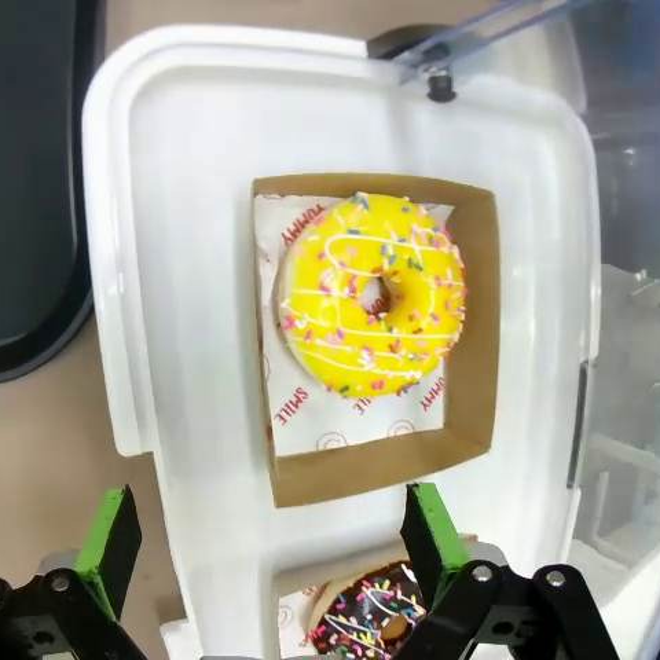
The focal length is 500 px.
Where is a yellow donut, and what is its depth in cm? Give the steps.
Location: (362, 354)
Opposite edges: (296, 356), (449, 233)
Span in the image = sqrt((449 - 296)**2 + (356 - 233)**2) = 196 px
Real span ~ 9.2 cm
Distance from the camera = focal length * real span / span in the image = 500 * 9.2 / 196 = 23.5 cm
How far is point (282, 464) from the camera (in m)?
0.241
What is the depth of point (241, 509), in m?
0.243
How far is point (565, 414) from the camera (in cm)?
32.2
